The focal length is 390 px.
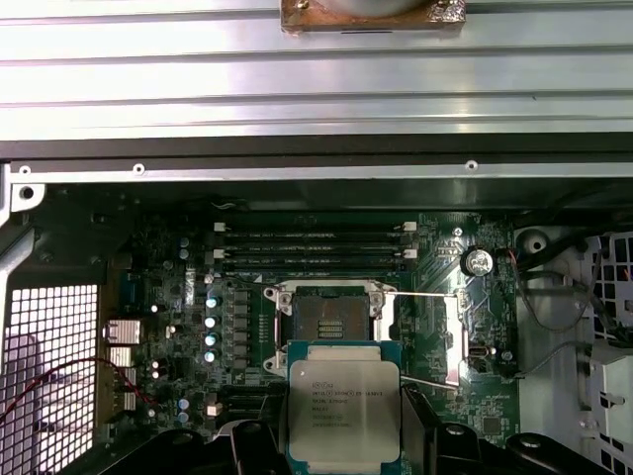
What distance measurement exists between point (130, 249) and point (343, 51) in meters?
0.242

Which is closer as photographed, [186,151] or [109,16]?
[186,151]

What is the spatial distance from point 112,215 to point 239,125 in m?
0.138

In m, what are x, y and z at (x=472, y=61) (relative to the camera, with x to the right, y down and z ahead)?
(0.134, -0.155, 0.333)

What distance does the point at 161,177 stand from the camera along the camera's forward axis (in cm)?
16.2

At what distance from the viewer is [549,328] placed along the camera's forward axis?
1.016 feet

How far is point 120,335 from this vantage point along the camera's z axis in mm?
278

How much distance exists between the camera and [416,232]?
305mm

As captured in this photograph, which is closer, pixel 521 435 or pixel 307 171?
pixel 521 435

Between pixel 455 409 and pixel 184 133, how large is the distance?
31.3cm

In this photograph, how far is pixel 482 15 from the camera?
336 millimetres

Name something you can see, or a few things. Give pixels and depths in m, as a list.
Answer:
- coin battery (480, 261): 0.296 m
- cpu (343, 417): 0.145 m

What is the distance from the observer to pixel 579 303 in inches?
12.16

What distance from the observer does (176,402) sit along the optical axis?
0.982 feet

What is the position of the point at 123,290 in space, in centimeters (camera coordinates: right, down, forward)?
(-14.8, 3.7, 29.8)

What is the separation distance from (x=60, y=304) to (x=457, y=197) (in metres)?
0.260

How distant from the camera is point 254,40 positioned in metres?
0.340

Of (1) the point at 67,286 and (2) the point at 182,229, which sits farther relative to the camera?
(2) the point at 182,229
